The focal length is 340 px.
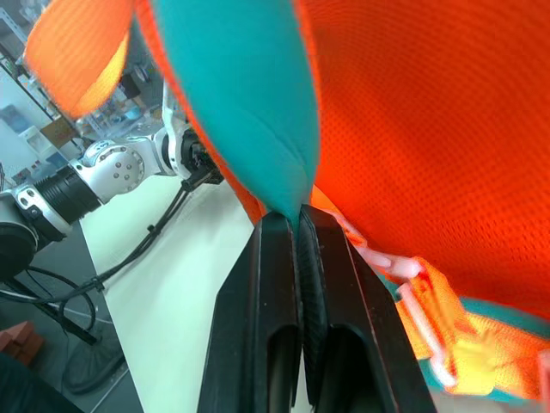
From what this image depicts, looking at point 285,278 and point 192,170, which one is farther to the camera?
point 192,170

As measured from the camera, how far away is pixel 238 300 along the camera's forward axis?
0.207ft

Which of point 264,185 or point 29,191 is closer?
point 264,185

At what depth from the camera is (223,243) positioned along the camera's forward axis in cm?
34.2

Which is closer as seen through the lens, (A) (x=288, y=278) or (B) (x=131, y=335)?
(A) (x=288, y=278)

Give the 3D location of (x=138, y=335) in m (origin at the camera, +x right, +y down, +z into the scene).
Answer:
(-0.117, 0.114, 0.298)

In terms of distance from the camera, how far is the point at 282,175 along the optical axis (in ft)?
0.26

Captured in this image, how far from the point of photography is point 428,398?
2.10 inches

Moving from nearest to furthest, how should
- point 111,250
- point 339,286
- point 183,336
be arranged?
1. point 339,286
2. point 183,336
3. point 111,250

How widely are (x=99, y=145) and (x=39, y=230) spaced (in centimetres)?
10.1

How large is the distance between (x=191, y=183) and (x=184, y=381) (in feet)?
0.61

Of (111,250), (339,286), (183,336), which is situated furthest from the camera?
(111,250)

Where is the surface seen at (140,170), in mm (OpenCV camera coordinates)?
(-141, -38, 366)

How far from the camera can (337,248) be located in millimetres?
70

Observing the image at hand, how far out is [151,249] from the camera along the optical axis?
1.311 feet

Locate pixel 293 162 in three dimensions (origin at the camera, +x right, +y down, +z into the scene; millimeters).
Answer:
(5, -10, 81)

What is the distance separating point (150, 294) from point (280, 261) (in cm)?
30.2

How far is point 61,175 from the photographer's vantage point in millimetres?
338

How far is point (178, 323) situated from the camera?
28.4 centimetres

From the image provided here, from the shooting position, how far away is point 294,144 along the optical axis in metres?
0.08

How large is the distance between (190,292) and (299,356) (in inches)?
10.37

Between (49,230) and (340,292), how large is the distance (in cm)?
35.2
